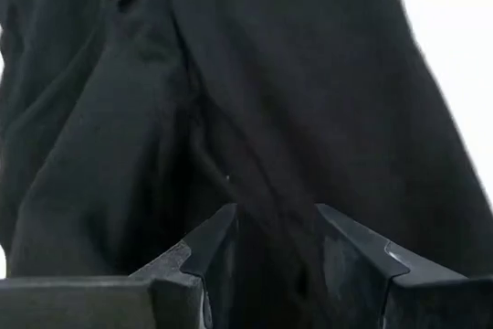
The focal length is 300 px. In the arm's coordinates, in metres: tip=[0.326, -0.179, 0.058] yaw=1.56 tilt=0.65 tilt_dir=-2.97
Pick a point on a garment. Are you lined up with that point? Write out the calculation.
Garment: at (184, 106)
Where the gripper would land, going straight down: (278, 228)
Gap right in the image ~ -0.049 m
Gap up in the image ~ 0.066 m
Image right, in the arm's axes = (cos(yaw), sin(yaw)) = (cos(1.56), sin(1.56)) = (0.011, 1.000)
Image up, in the arm's axes = (-sin(yaw), cos(yaw)) = (-1.000, 0.011)
Move = gap right * image right + gap up * image up = -0.049 * (0.011, 1.000) + 0.066 * (-1.000, 0.011) = (-0.067, -0.048) m
New position = tip + move = (0.326, -0.179) + (-0.067, -0.048) = (0.259, -0.227) m
Length of the move = sqrt((-0.067)**2 + (-0.048)**2) = 0.082 m
Lined up (within 0.02 m)? 0.082 >= 0.02, so no
